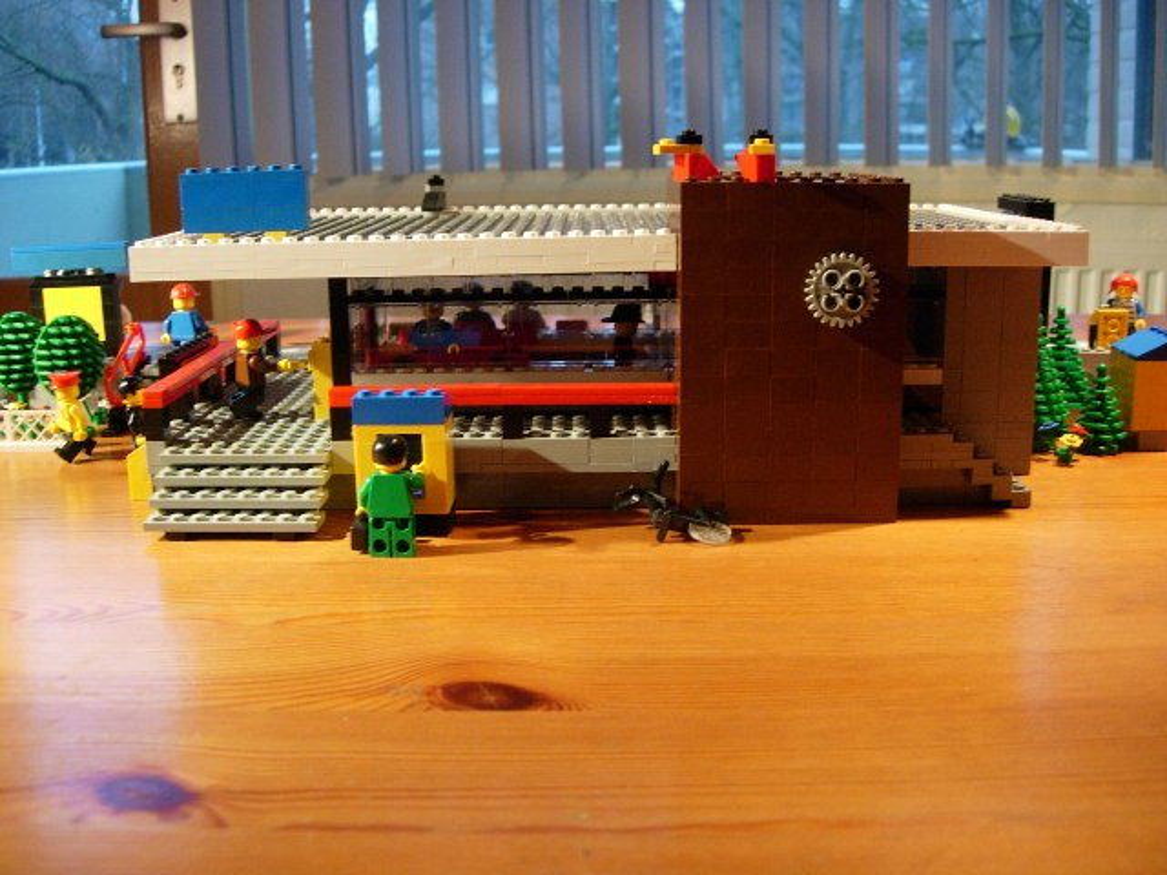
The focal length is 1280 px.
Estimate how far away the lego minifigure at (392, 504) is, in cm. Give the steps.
Edge pixels: (398, 435), (381, 557)
Real span ≈ 4.2 cm
Span in pixels = √((398 − 381)² + (557 − 435)²) = 123 px
Depth = focal length × real span ÷ span in pixels = 1280 × 4.2 ÷ 123 = 43.7 cm
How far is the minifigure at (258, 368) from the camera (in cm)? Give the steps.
Edge pixels: (255, 319), (250, 421)
Real span ≈ 4.2 cm
Span in pixels = √((255 − 250)² + (421 − 319)²) = 102 px
Depth = focal length × real span ÷ span in pixels = 1280 × 4.2 ÷ 102 = 52.7 cm
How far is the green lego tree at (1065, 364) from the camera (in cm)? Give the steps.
Edge pixels: (1054, 314), (1084, 405)
Real span ≈ 4.3 cm
Span in pixels = √((1084 − 1054)² + (405 − 314)²) = 96 px
Depth = focal length × real span ÷ span in pixels = 1280 × 4.3 ÷ 96 = 57.3 cm
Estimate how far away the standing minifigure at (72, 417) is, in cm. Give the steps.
Edge pixels: (62, 371), (76, 460)
Real span ≈ 4.0 cm
Span in pixels = √((76 − 62)² + (460 − 371)²) = 90 px
Depth = focal length × real span ÷ span in pixels = 1280 × 4.0 ÷ 90 = 56.9 cm
